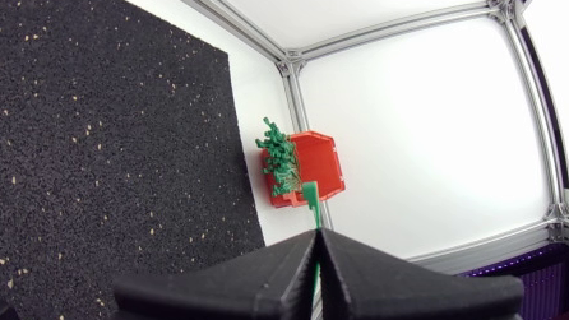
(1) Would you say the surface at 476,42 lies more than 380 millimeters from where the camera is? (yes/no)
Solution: Yes
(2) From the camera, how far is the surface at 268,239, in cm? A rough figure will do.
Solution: 57 centimeters
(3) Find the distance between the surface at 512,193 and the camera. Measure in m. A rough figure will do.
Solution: 0.67 meters
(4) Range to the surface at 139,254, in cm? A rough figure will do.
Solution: 27 centimeters
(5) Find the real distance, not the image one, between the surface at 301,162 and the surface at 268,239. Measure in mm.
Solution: 259 millimeters
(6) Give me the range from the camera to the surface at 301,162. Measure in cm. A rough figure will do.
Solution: 76 centimeters
